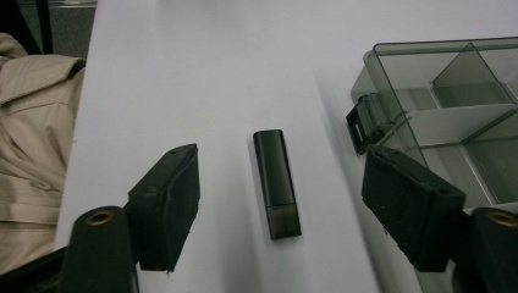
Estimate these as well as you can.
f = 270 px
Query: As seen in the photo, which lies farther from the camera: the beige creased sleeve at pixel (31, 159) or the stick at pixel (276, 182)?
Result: The beige creased sleeve.
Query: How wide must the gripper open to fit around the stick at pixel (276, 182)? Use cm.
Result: ~1.6 cm.
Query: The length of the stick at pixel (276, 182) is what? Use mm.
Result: ~60 mm.
